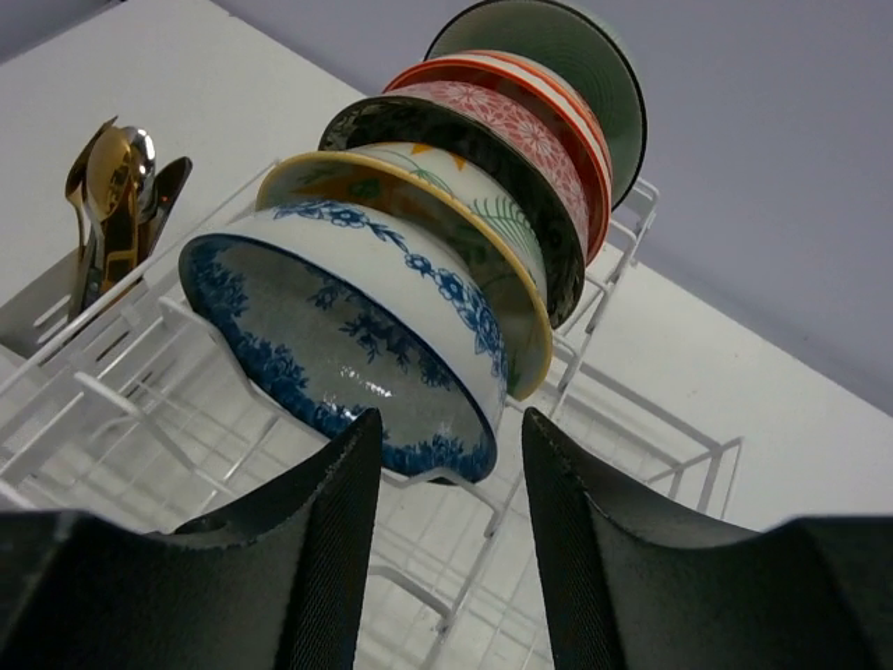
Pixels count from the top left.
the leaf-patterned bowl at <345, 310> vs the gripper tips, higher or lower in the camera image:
higher
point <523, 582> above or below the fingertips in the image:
below
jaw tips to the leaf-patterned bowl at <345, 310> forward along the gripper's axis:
6.7 centimeters
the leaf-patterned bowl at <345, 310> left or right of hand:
left
